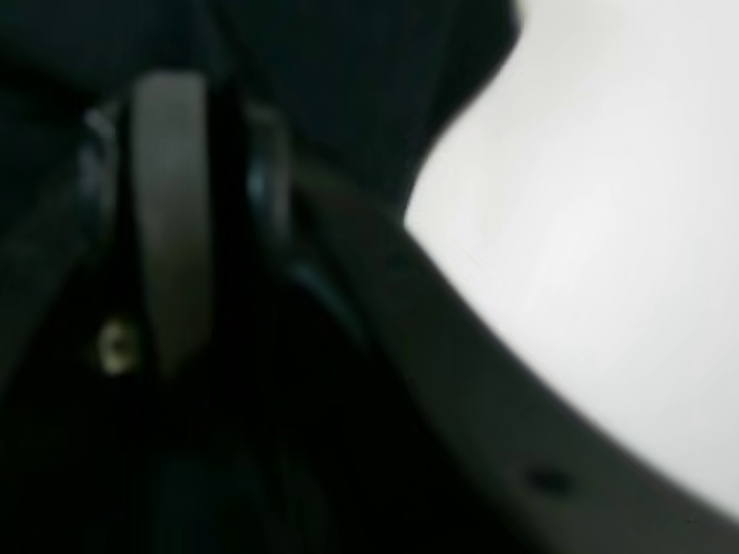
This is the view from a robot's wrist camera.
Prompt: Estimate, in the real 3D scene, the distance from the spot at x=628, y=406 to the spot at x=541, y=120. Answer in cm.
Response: about 5.8cm

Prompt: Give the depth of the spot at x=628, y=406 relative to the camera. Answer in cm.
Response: about 17.3cm

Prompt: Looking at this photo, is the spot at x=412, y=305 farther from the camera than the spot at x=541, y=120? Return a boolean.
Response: false

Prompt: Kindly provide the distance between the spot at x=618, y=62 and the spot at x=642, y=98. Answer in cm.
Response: about 0.9cm

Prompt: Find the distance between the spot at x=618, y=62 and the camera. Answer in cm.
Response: about 17.6cm

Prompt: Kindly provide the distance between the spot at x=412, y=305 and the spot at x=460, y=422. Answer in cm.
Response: about 1.5cm

